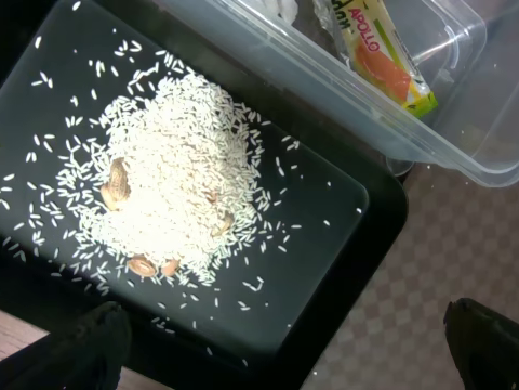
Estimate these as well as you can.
Where's the black tray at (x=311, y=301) relative to the claw, left or right?
Answer:
Right.
